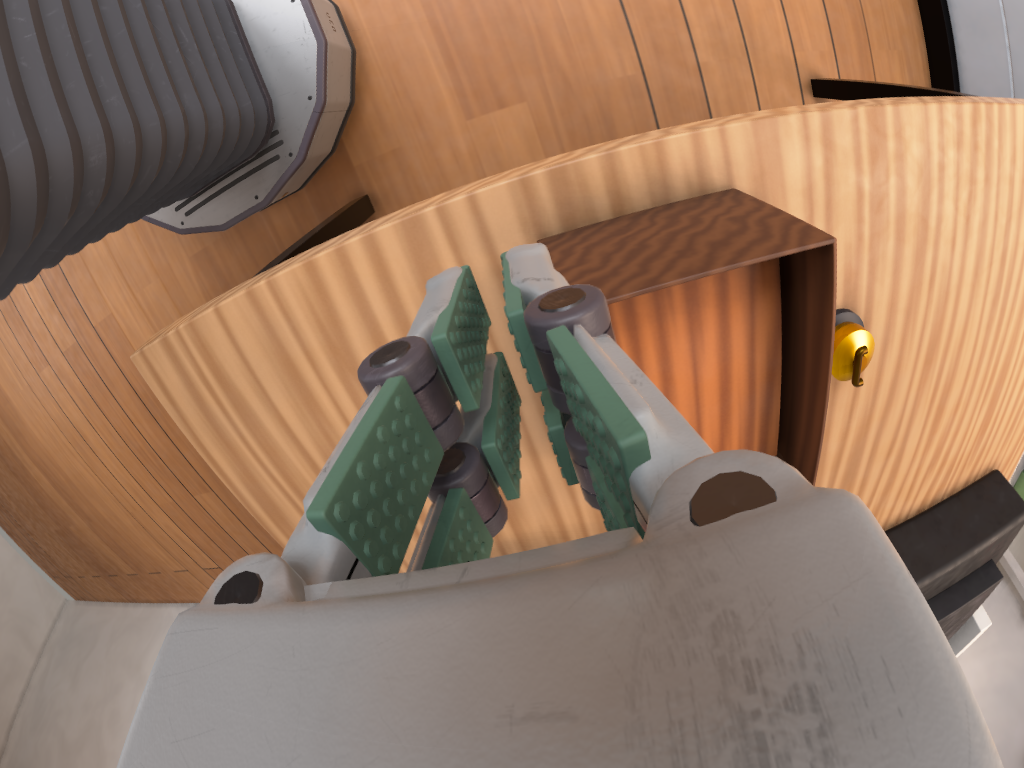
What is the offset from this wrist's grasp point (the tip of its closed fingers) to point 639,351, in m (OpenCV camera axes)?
(0.079, -0.013, 0.155)

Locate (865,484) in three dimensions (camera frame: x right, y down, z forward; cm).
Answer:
(49.4, 14.0, 51.1)

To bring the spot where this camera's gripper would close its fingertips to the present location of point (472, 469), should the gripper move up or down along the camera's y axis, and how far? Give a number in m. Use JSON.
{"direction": "down", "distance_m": 0.026}

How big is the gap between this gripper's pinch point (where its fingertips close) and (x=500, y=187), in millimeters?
222

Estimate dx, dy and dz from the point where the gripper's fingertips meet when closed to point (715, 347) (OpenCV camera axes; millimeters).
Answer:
(132, -17, 154)

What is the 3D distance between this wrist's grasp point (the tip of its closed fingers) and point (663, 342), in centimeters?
17.9

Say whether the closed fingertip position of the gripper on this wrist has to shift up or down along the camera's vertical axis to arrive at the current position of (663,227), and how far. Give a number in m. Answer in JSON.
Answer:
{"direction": "up", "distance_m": 0.093}

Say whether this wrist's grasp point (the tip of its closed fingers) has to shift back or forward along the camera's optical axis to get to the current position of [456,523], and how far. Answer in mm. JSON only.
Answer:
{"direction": "back", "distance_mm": 36}

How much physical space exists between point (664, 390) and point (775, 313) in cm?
9.2

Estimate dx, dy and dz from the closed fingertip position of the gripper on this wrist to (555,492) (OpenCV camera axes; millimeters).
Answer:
(45, 120, 348)

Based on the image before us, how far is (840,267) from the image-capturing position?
34.0cm

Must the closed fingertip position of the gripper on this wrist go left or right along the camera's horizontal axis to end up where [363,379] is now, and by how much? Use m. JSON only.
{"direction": "left", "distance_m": 0.029}

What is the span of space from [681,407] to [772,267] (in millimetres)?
114

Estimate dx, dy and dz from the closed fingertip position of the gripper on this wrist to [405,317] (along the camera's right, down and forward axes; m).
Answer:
(-0.085, -0.046, 0.233)

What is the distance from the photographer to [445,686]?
0.03 meters

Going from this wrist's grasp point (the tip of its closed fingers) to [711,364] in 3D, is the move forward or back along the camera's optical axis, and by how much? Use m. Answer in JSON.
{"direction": "forward", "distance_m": 0.161}

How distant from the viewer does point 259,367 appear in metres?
0.38

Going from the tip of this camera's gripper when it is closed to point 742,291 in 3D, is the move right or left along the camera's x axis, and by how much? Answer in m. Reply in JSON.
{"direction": "right", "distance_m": 0.143}

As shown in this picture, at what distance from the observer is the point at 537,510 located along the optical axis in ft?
1.61

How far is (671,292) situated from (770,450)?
17.6cm
